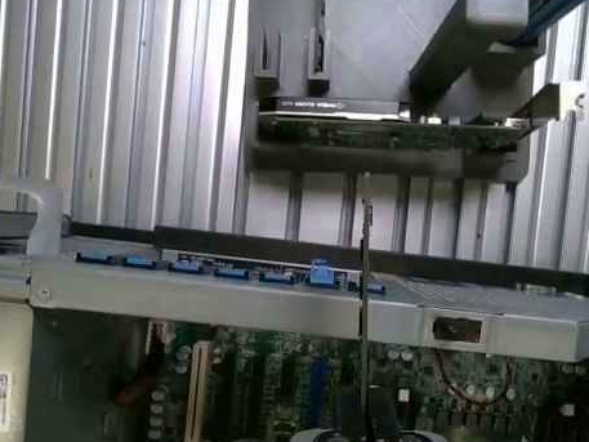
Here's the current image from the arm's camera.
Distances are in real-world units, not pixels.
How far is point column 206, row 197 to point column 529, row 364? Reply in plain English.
~263 mm
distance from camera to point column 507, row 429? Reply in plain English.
Estimated at 348 mm.
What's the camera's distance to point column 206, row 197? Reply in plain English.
376 mm, roughly.
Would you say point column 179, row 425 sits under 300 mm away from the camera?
No.
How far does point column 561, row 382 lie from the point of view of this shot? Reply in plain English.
Approximately 348 mm.
